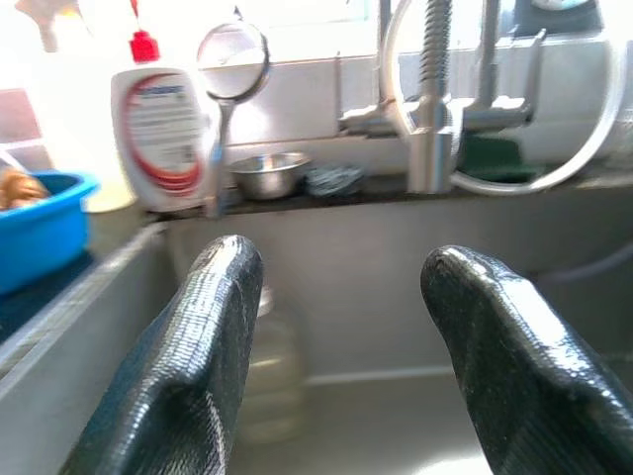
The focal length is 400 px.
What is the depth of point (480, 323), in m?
0.073
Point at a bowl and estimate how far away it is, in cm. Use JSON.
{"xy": [264, 177], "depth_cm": 39.2}
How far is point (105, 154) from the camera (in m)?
0.396
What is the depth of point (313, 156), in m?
0.434
